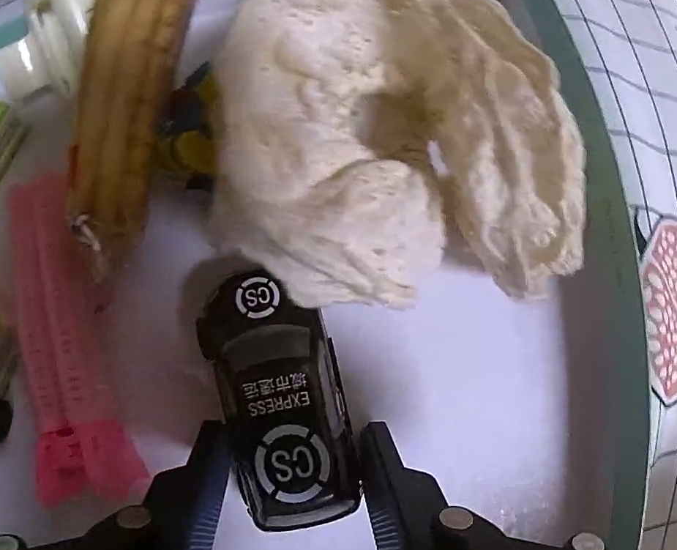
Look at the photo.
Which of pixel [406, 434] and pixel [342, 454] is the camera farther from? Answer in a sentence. Pixel [406, 434] sits farther back.
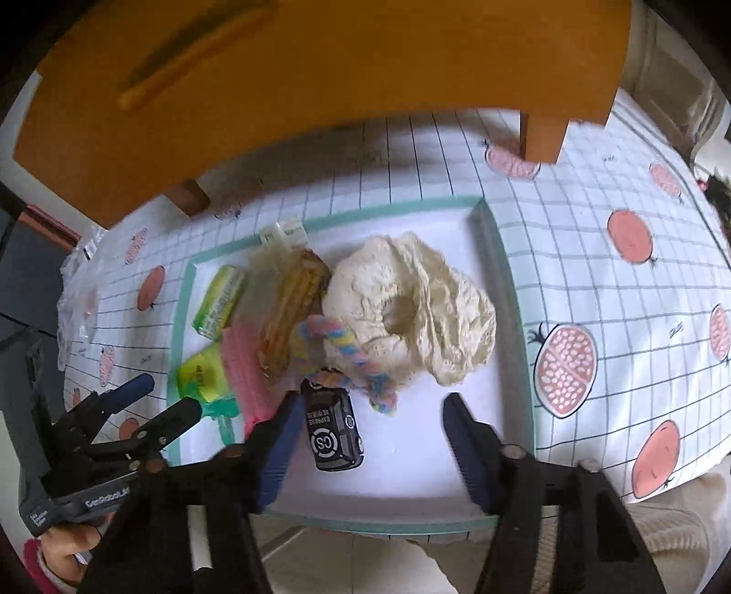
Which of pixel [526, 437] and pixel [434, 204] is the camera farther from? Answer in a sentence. Pixel [434, 204] sits farther back.
